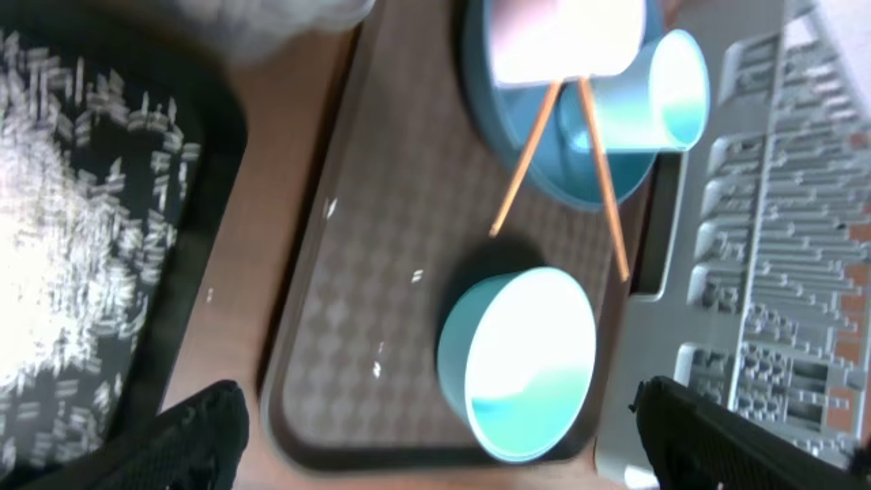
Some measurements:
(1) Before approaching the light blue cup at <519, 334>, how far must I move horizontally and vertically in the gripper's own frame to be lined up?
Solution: 6.0 cm to the right, 13.2 cm down.
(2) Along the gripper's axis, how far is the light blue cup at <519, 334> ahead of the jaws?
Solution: About 19.7 cm.
